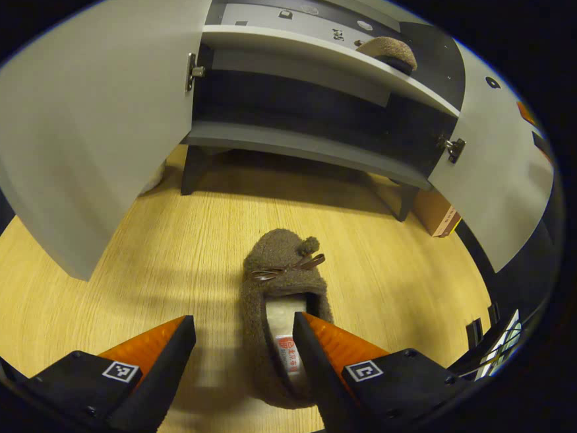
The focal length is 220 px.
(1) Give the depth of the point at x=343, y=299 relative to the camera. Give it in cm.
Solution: Somewhere near 27.6 centimetres.
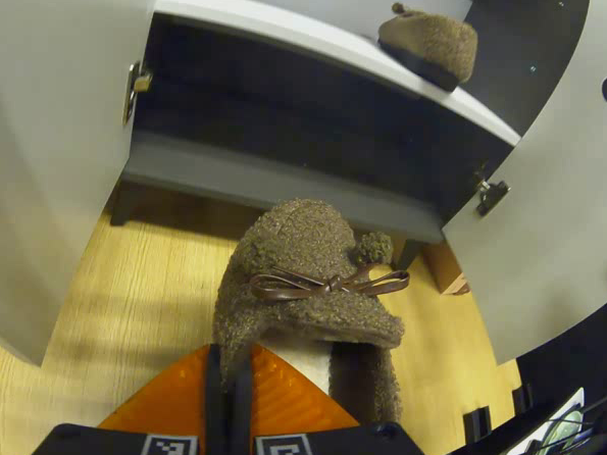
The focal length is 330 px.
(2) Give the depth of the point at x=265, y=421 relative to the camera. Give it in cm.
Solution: Somewhere near 8.3 centimetres.
